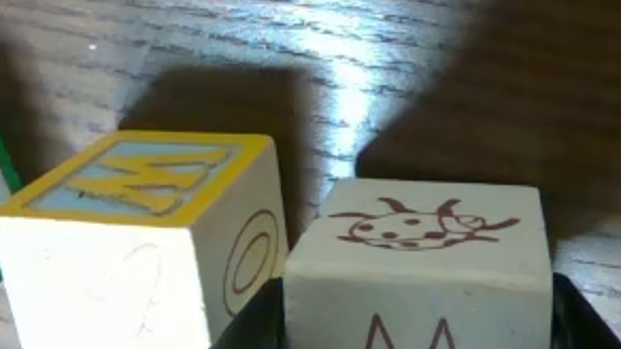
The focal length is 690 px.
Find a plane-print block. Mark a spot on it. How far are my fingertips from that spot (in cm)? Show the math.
Where the fingertips would meet: at (404, 342), depth ≈ 9.5 cm
Plane-print block: at (141, 237), depth ≈ 8.6 cm
Ahead = object depth − fingertip depth = 8.6 − 9.5 = -0.9 cm
Right of the fingertips ≈ -3.3 cm
Down from the fingertips ≈ -1.6 cm
Distance = √(ahead² + right² + down²) = √((-0.9)² + (-3.3)² + (-1.6)²) = 3.8 cm
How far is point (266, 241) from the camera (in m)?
0.107
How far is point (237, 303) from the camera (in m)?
0.097
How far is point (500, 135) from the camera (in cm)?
10.3
